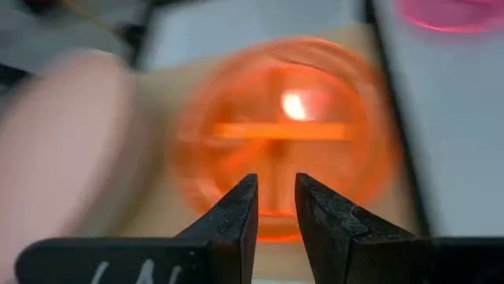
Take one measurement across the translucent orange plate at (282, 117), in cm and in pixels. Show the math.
Physical size ≈ 15.3 cm
Edges: (175, 166), (386, 117)
Size in the image = √((386 - 175)² + (166 - 117)²) = 217 px
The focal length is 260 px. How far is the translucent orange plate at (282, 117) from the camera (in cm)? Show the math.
Depth = focal length × physical size / size in the image = 260 × 15.3 / 217 = 18.3 cm
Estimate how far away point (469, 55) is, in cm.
32.1
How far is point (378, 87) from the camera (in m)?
0.170
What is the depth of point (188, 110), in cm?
21.3
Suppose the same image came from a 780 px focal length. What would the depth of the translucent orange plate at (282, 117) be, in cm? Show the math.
Depth = focal length × physical size / size in the image = 780 × 15.3 / 217 = 55.0 cm
